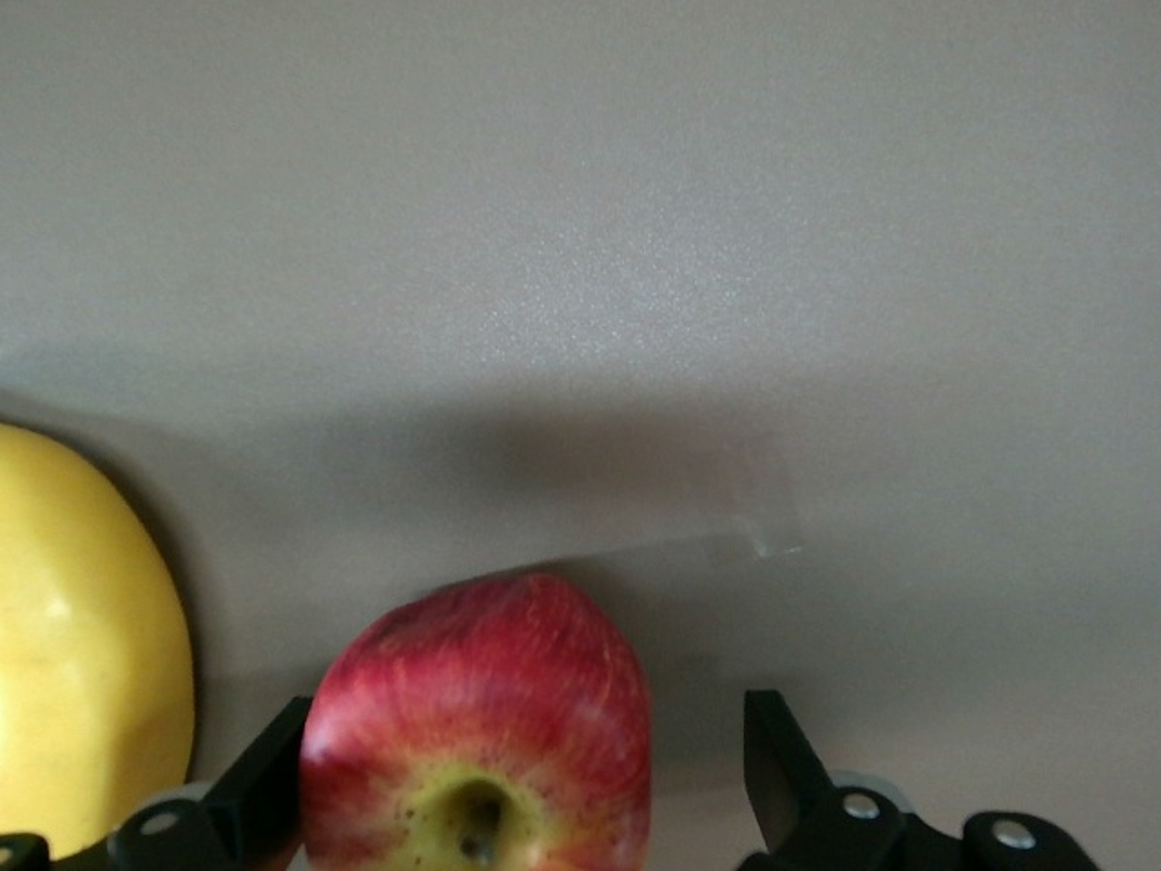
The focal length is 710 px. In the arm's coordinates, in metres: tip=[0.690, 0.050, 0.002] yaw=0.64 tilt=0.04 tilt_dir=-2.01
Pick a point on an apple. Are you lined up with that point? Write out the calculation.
Apple: at (476, 726)
Spot straight below the gripper: (542, 709)
Offset right in the picture: about -0.007 m
Offset up in the picture: about 0.018 m (measured parallel to the ground, though from here the point appears below the landing spot)
Picture right, in the arm's axes = (cos(yaw), sin(yaw)) = (cos(0.64), sin(0.64)) = (0.802, 0.597)
Picture up, in the arm's axes = (-sin(yaw), cos(yaw)) = (-0.597, 0.802)
Move = offset right * picture right + offset up * picture up = -0.007 * (0.802, 0.597) + 0.018 * (-0.597, 0.802) = (-0.016, 0.010) m
New position = tip + move = (0.690, 0.050) + (-0.016, 0.010) = (0.674, 0.060) m
Length of the move = sqrt((-0.016)^2 + 0.010^2) = 0.019 m
Lined up (within 0.02 m)? 0.019 < 0.02, so yes
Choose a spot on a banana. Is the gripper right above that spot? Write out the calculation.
Banana: at (82, 637)
Spot straight below the gripper: (542, 709)
Offset right in the picture: about -0.098 m
Offset up in the picture: about 0.023 m
Picture right, in the arm's axes = (cos(yaw), sin(yaw)) = (cos(0.64), sin(0.64)) = (0.802, 0.597)
Picture up, in the arm's axes = (-sin(yaw), cos(yaw)) = (-0.597, 0.802)
Move = offset right * picture right + offset up * picture up = -0.098 * (0.802, 0.597) + 0.023 * (-0.597, 0.802) = (-0.092, -0.040) m
New position = tip + move = (0.690, 0.050) + (-0.092, -0.040) = (0.598, 0.010) m
Length of the move = sqrt((-0.092)^2 + (-0.040)^2) = 0.100 m
Lined up (within 0.02 m)? 0.100 >= 0.02, so no
